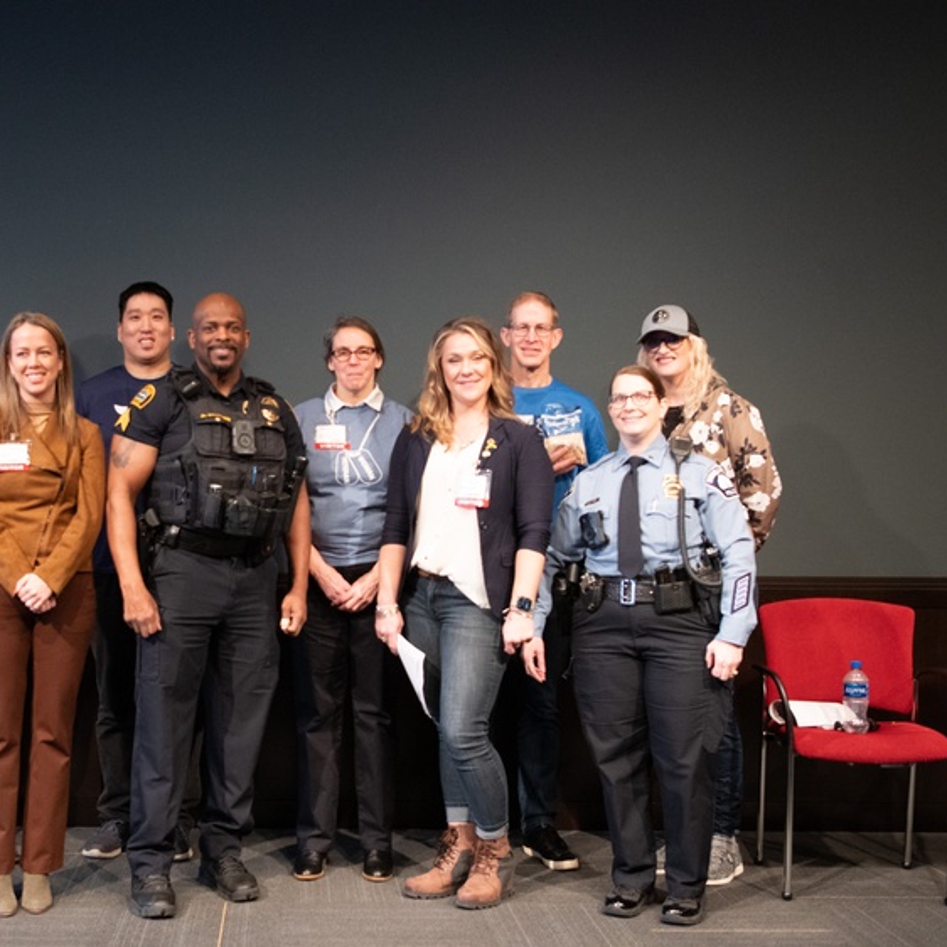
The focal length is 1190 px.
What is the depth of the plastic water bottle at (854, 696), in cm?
371.1
